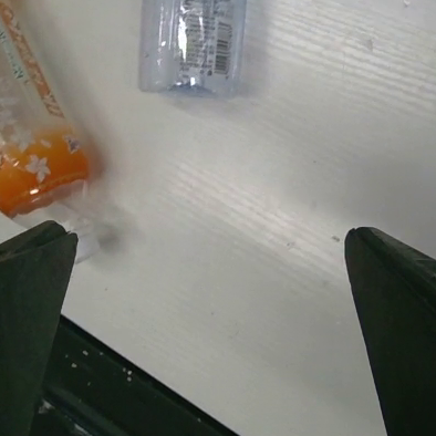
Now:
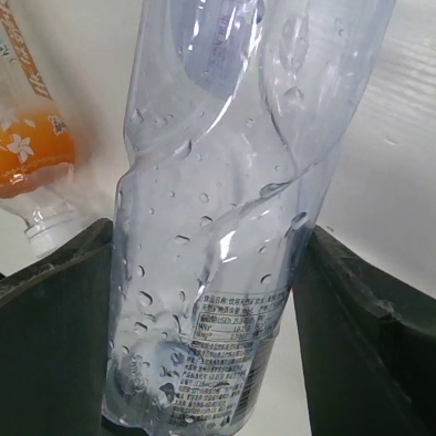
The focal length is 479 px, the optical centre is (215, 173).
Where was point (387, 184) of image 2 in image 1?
[390, 195]
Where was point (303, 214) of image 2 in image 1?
moved
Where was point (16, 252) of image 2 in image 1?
hidden
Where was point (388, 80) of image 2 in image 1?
[390, 96]
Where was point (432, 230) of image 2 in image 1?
[433, 239]
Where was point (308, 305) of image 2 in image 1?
on the gripper
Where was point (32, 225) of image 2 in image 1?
hidden
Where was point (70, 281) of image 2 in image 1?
on the gripper
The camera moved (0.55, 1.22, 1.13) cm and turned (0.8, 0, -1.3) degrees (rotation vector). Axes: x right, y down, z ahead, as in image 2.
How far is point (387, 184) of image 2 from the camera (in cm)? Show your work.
In image 1: (390, 195)
Lens distortion: small
Without the rotation = (390, 195) rotated by (-0.8, 0, 1.3) degrees = (390, 206)
Parallax in y = 206 − 184 = 22 px
Pixels from centre = 206 − 173 = 33 px
Depth = (focal length × move down − pixels from centre × move ahead) ÷ parallax = (479 × 1.22 − 33 × 1.13) ÷ 22 = (584.38 − 37.29) ÷ 22 = 547.09 ÷ 22 = 24.9 cm
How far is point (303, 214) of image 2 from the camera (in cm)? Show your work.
In image 1: it moved, so can't triangulate
Estimated depth ≈ 11.2 cm
